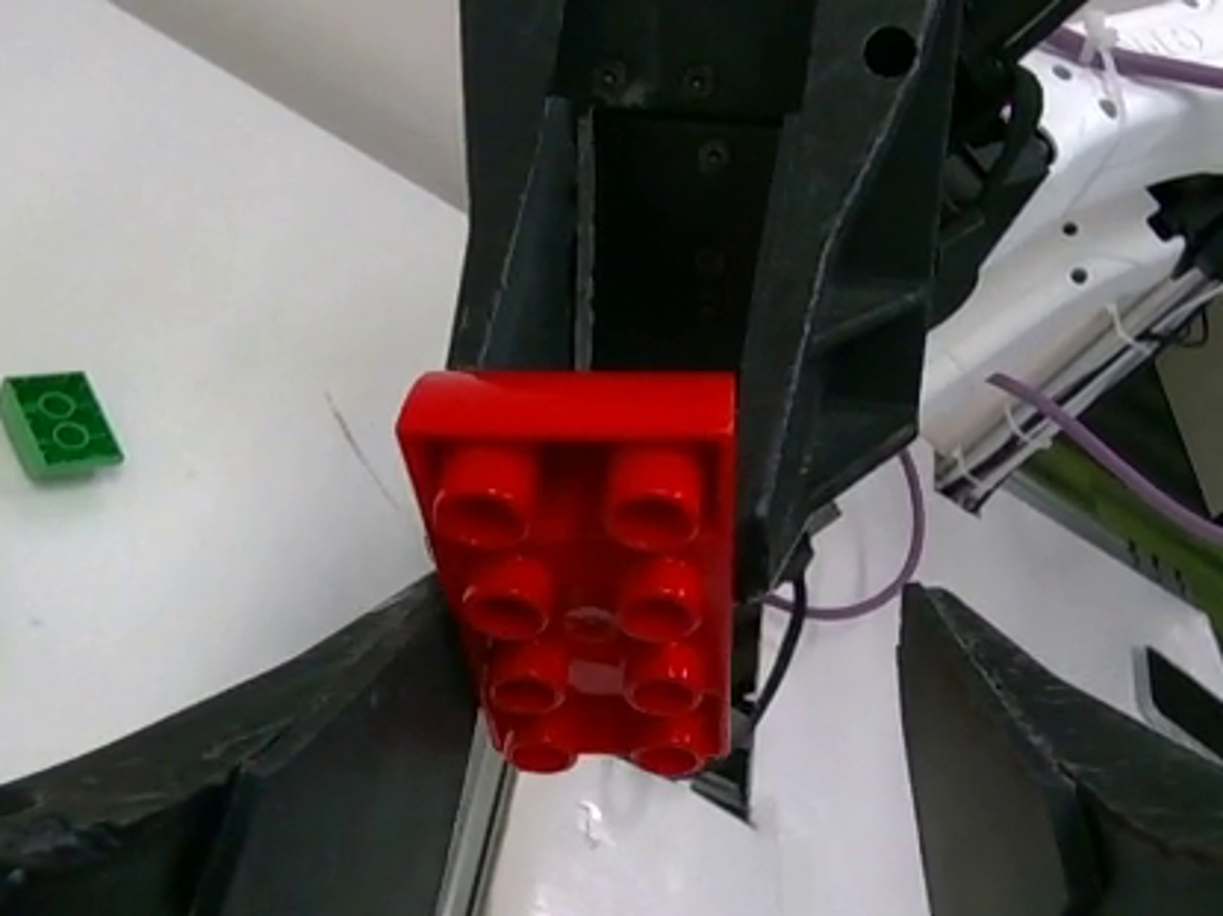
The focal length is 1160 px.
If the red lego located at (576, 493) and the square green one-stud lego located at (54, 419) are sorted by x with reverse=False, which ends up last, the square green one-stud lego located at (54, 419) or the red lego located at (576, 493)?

The red lego.

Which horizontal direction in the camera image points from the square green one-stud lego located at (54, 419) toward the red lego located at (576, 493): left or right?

Right.

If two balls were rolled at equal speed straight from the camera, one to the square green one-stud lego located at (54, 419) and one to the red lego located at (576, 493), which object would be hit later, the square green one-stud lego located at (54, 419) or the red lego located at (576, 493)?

The square green one-stud lego.

